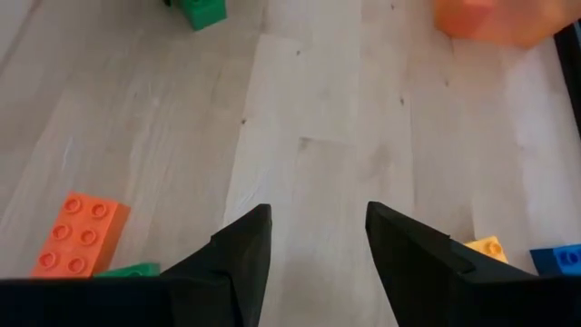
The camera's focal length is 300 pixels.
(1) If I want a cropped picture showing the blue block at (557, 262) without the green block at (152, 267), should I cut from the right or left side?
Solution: left
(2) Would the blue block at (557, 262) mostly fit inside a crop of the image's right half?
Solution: yes
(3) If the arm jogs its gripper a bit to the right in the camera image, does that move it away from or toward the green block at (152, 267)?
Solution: away from
